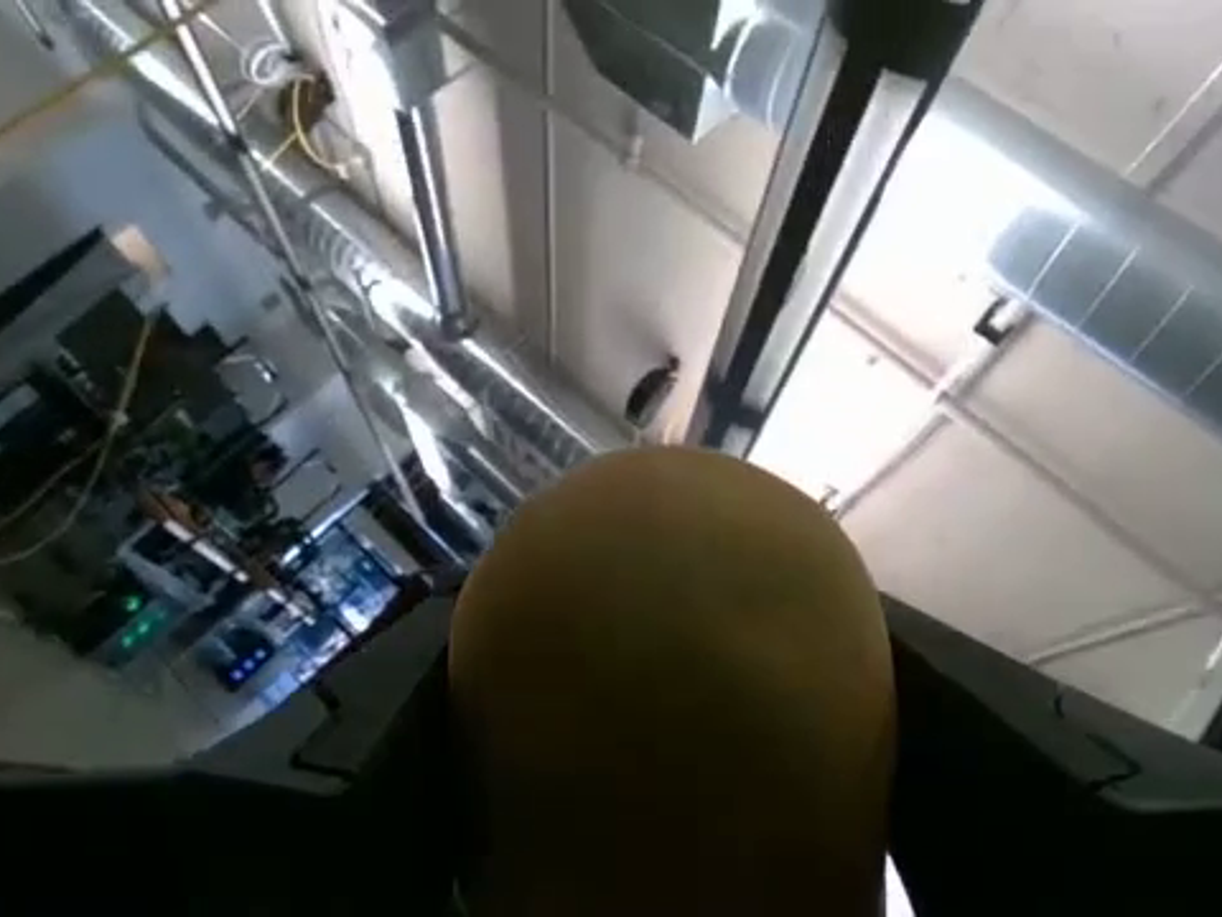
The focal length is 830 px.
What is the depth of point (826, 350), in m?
2.993
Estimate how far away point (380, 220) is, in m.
4.635
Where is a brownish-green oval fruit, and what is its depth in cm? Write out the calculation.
Position in the image: (673, 661)
Opposite edges: (451, 681), (889, 681)
Size in pixels = 889 − 451 = 438 px
True size ≈ 4.2 cm
Depth = focal length × true size ÷ size in pixels = 830 × 4.2 ÷ 438 = 8.0 cm
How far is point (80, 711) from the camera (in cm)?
380.4
